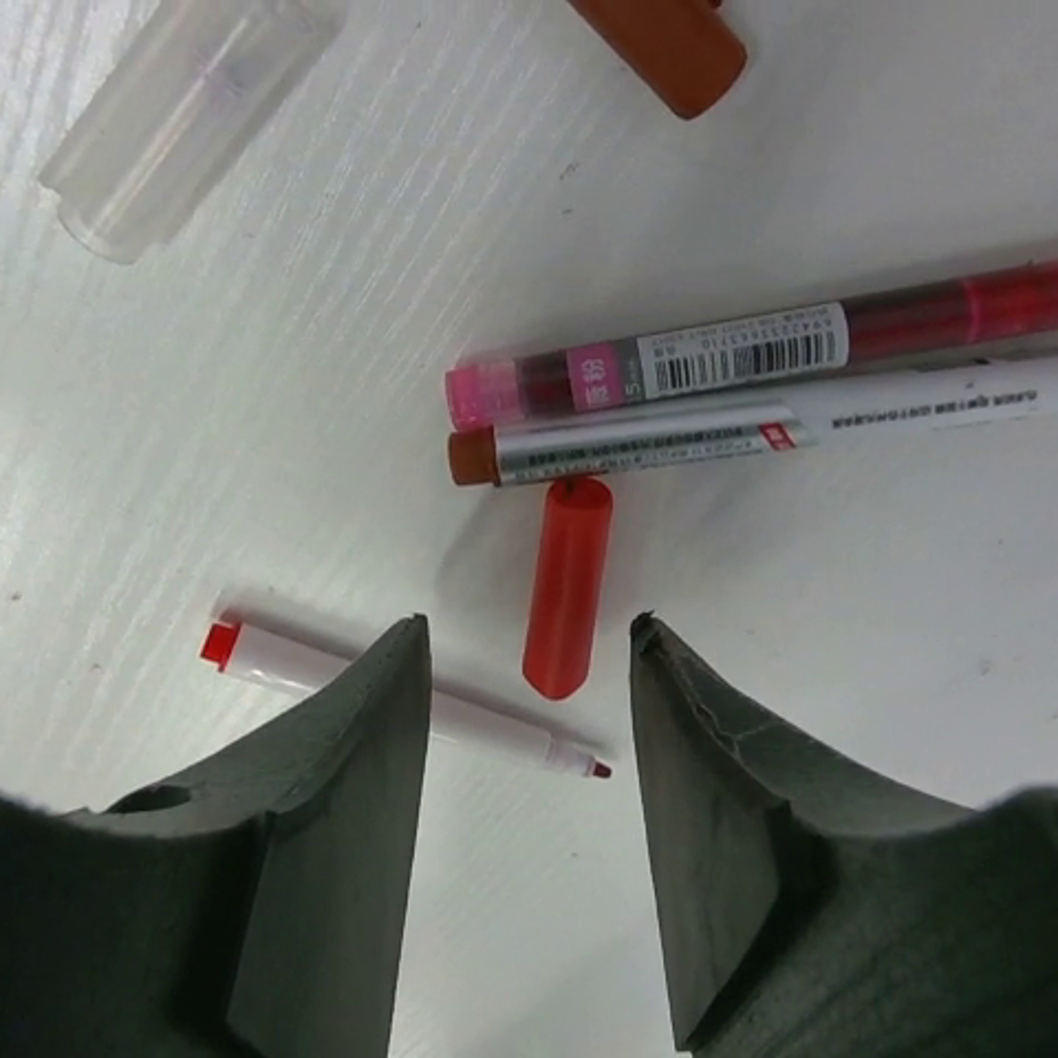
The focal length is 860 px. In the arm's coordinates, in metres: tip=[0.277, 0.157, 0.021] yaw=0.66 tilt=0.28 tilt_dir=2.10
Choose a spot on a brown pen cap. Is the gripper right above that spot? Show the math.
Brown pen cap: pixel (679, 45)
Going straight down, the gripper lands at: (529, 620)
Error right in the picture ≈ 0.017 m
Error up in the picture ≈ 0.089 m
Picture right, in the arm's axes = (cos(yaw), sin(yaw)) = (cos(0.66), sin(0.66)) = (0.790, 0.613)
Picture up, in the arm's axes = (-sin(yaw), cos(yaw)) = (-0.613, 0.790)
Move = error right × picture right + error up × picture up = 0.017 × (0.790, 0.613) + 0.089 × (-0.613, 0.790) = (-0.041, 0.081) m
Goal = tip + move = (0.277, 0.157) + (-0.041, 0.081) = (0.236, 0.238) m
Length of the move = √((-0.041)² + 0.081²) = 0.091 m
Lined up (within 0.02 m)? 0.091 ≥ 0.02, so no
